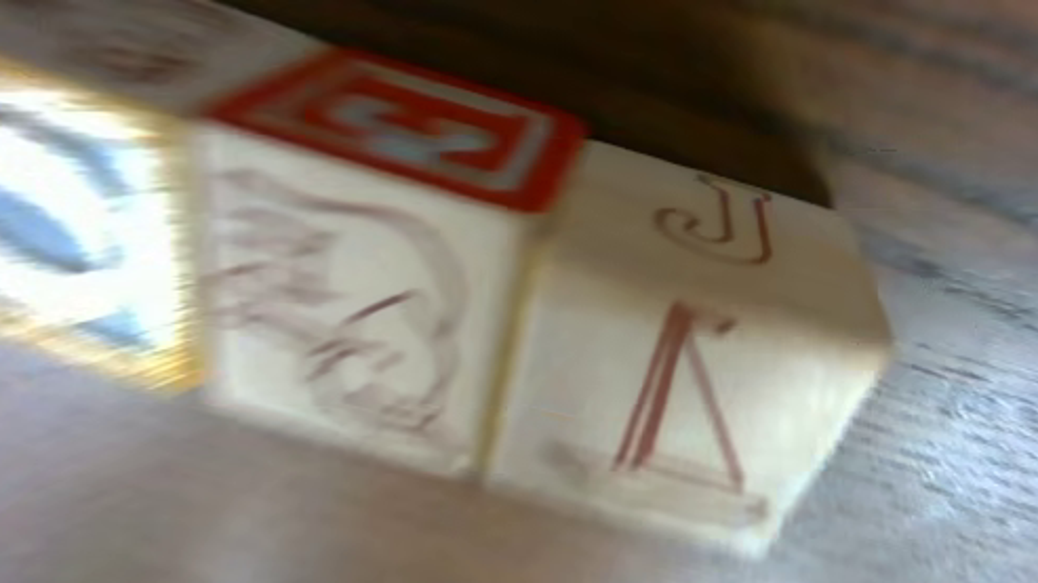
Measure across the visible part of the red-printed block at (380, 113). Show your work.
True size ≈ 2.8 cm
Edges: (269, 80), (565, 168)
Size in pixels = √((565 - 269)² + (168 - 80)²) = 309 px
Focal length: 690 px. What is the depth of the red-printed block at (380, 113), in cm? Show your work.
Distance from the camera = focal length × true size / size in pixels = 690 × 2.8 / 309 = 6.3 cm
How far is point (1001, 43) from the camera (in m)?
0.065
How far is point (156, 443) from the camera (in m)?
0.120
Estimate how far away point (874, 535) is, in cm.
10.5
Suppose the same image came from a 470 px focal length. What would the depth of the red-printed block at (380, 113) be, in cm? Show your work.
Distance from the camera = focal length × true size / size in pixels = 470 × 2.8 / 309 = 4.3 cm
